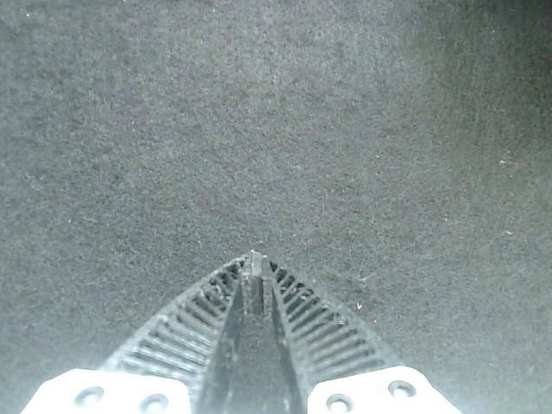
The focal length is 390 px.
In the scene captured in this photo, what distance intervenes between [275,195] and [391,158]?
1.83 inches

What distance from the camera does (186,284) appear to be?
14.6cm

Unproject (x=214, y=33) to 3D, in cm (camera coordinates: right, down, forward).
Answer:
(-2.5, -7.1, 16.0)

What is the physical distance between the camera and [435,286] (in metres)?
0.144

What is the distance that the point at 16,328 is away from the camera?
146mm

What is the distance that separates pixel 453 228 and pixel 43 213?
0.507 feet

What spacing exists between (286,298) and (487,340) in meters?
0.083

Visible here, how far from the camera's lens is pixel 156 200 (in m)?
0.151

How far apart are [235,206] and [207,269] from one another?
0.026 meters

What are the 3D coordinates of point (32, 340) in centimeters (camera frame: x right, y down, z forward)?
(-8.9, 4.9, 14.5)

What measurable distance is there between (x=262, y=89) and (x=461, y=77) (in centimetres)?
7.8

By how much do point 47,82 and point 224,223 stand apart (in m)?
0.093

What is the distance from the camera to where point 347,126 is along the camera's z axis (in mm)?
153

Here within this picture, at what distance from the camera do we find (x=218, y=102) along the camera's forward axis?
156 mm

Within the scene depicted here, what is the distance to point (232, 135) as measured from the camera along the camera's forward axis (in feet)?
0.505

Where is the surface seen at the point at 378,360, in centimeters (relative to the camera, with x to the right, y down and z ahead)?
(2.2, 3.3, 8.5)

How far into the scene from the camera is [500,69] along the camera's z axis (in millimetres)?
155

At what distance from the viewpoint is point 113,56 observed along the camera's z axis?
0.160m
